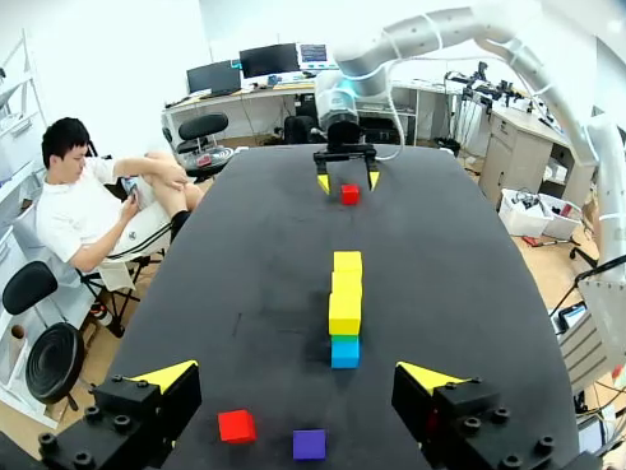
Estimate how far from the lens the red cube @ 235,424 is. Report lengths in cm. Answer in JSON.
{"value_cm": 20.9}
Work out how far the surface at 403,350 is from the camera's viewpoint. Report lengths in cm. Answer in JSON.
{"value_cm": 29.5}
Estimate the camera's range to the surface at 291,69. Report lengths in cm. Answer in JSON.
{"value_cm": 254.5}
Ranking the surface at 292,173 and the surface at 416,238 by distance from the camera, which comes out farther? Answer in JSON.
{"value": "surface at 292,173"}
